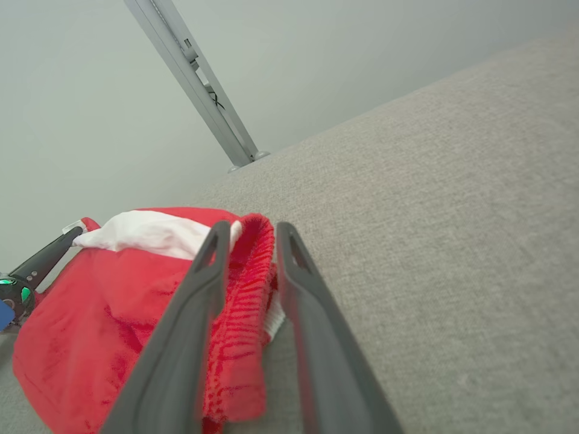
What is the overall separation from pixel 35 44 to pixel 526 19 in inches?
33.78

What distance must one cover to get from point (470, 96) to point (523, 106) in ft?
0.15

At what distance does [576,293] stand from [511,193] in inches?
2.26

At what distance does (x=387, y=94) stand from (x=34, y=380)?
628 millimetres

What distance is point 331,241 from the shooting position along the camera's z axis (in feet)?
0.59

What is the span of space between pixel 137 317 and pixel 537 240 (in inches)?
7.34

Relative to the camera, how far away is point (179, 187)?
0.68 metres

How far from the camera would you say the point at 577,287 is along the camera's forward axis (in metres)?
0.11

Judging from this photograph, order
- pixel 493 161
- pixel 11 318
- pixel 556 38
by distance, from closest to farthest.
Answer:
pixel 493 161
pixel 11 318
pixel 556 38

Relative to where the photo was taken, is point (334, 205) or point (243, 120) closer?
point (334, 205)

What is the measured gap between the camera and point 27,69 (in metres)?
0.52

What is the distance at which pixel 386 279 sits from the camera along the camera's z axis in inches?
5.81

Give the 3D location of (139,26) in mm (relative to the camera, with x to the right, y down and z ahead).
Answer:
(-265, -338, 486)

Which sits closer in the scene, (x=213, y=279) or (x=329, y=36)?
(x=213, y=279)

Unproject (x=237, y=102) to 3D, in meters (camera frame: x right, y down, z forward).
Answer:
(-0.104, -0.230, 0.583)

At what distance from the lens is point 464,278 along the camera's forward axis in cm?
13.3

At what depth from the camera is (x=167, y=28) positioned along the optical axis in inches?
19.54

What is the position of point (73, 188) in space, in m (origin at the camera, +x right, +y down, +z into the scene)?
(-0.544, -0.073, 0.686)

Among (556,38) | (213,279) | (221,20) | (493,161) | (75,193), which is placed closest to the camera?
(213,279)

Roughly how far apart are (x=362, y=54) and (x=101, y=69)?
0.49 m

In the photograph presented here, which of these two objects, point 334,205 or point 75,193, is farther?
point 75,193

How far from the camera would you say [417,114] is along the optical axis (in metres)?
0.25

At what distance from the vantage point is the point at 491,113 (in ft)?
0.69
